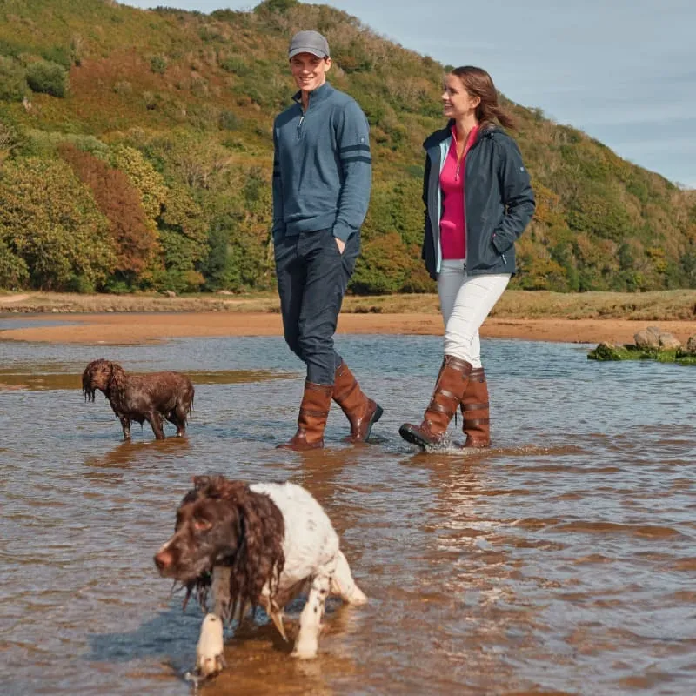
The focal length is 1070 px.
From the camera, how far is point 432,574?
14.9 feet

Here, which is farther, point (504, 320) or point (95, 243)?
point (95, 243)

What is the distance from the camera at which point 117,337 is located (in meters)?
26.0

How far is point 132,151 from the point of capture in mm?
70000

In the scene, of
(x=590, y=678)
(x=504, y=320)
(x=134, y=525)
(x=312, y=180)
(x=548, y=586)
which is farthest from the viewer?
(x=504, y=320)

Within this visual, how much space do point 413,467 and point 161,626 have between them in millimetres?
3417

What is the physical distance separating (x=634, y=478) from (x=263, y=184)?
73.6 metres

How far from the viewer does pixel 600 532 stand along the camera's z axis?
5.29 metres

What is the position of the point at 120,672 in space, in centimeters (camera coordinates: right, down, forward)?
(-73, 105, 347)

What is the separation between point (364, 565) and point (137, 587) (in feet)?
3.24

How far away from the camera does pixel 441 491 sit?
20.7 ft

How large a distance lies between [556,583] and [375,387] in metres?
8.78

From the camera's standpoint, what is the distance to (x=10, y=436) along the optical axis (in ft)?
28.4

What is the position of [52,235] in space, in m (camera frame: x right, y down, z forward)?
(-15.64, -5.97, 56.91)

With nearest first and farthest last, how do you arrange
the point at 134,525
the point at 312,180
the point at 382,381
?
the point at 134,525 → the point at 312,180 → the point at 382,381

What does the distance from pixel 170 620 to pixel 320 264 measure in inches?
160

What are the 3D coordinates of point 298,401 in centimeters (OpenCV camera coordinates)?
(-53, 58, 1166)

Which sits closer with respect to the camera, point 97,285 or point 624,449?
point 624,449

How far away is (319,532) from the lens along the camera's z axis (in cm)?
378

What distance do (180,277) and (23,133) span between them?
13.9 meters

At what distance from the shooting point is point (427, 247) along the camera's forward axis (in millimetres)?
7898

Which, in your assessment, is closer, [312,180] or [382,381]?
[312,180]

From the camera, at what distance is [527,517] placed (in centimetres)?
560
